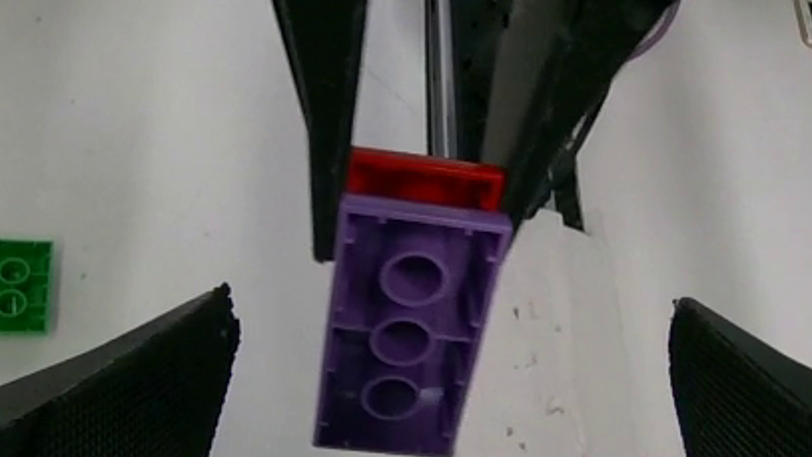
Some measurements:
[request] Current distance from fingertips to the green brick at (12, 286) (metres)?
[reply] 0.300m away.
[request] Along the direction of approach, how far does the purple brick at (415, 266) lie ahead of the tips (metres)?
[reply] About 0.007m along the axis.
